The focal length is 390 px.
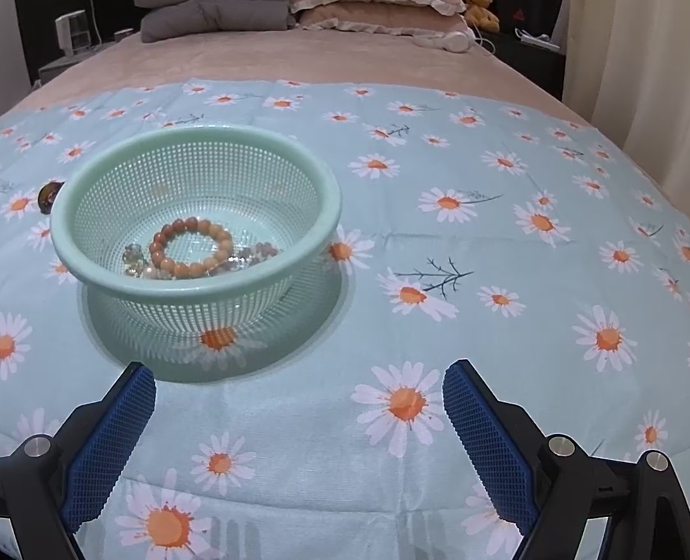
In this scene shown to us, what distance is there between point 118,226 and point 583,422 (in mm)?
400

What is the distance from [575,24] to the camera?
117.6cm

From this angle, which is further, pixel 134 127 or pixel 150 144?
pixel 134 127

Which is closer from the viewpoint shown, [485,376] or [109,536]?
[109,536]

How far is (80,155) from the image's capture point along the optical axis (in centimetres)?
43.3

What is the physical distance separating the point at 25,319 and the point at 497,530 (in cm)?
36.7

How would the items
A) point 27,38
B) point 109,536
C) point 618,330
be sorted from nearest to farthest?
point 109,536, point 618,330, point 27,38

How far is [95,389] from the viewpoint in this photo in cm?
21.3

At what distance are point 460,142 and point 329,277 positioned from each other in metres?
0.330

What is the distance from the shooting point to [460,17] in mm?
1203

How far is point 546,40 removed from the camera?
1.435m

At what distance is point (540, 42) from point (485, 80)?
0.973m

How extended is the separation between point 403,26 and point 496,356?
1.413 metres

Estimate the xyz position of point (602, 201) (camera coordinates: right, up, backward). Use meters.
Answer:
(0.342, 0.096, -0.424)

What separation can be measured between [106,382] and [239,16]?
142.0 cm

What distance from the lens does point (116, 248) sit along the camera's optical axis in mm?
298

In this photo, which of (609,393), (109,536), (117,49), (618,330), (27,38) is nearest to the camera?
(109,536)

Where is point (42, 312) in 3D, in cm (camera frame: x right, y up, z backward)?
(-24.0, -3.0, -24.3)

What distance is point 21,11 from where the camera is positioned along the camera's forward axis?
121.3 cm

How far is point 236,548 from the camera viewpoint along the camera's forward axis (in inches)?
6.50

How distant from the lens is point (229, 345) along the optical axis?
0.250 m

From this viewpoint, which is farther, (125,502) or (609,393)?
(609,393)

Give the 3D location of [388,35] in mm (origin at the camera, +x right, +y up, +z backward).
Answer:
(188, 888, -1227)
